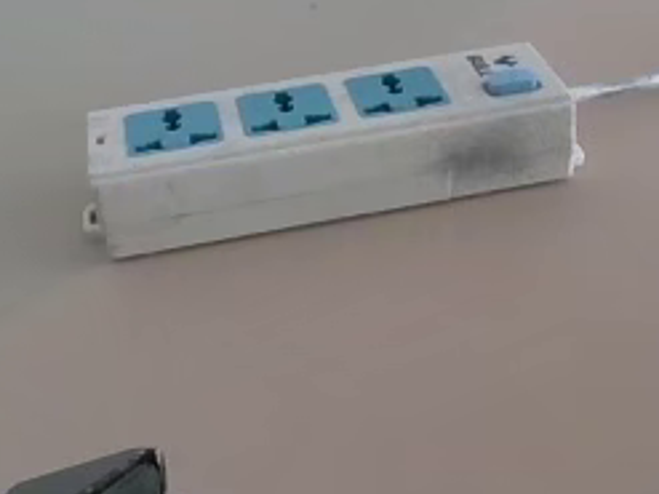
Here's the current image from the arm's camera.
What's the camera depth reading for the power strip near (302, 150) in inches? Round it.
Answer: 14 inches
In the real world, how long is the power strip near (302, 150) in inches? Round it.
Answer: 7 inches
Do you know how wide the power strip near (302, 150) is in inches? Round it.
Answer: 2 inches
